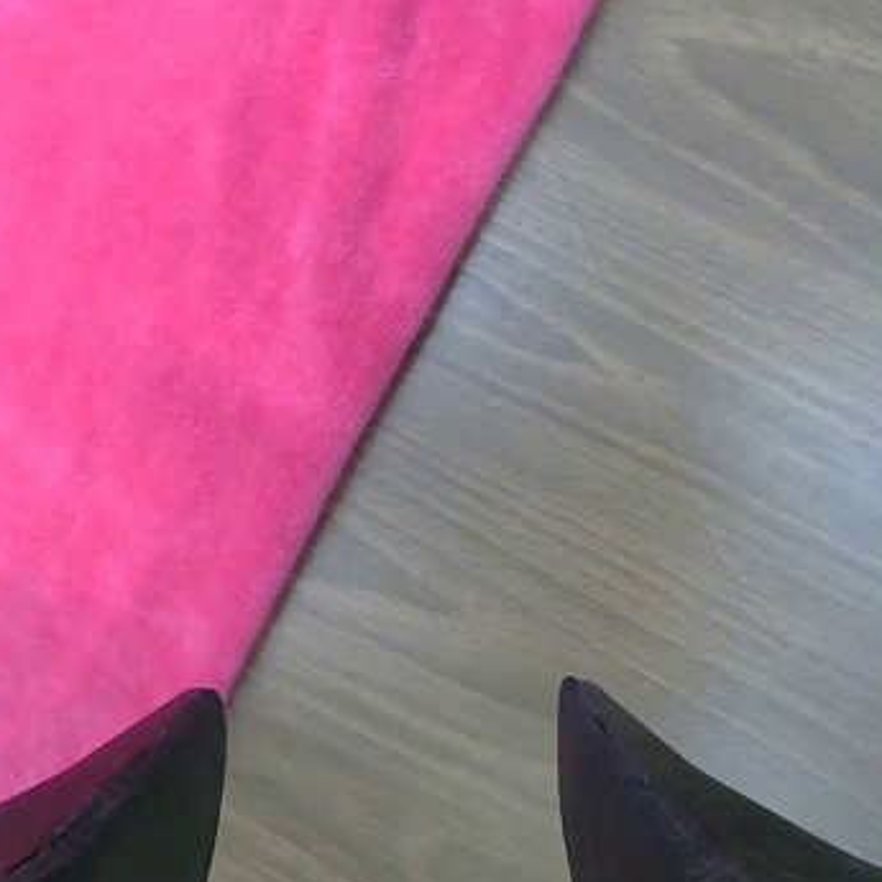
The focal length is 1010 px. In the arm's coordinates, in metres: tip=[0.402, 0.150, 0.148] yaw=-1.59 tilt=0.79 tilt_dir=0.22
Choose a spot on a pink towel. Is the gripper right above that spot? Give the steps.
Pink towel: pixel (200, 180)
Going straight down, the gripper lands at: (510, 603)
Gap right in the picture ≈ -0.077 m
Gap up in the picture ≈ 0.110 m
Picture right, in the arm's axes = (cos(yaw), sin(yaw)) = (cos(-1.59), sin(-1.59)) = (-0.019, -1.000)
Picture up, in the arm's axes = (-sin(yaw), cos(yaw)) = (1.000, -0.019)
Move = gap right · picture right + gap up · picture up = -0.077 · (-0.019, -1.000) + 0.110 · (1.000, -0.019) = (0.111, 0.075) m
Goal = tip + move = (0.402, 0.150) + (0.111, 0.075) = (0.513, 0.225) m
Length of the move = √(0.111² + 0.075²) = 0.134 m
Lined up (within 0.02 m)? 0.134 ≥ 0.02, so no
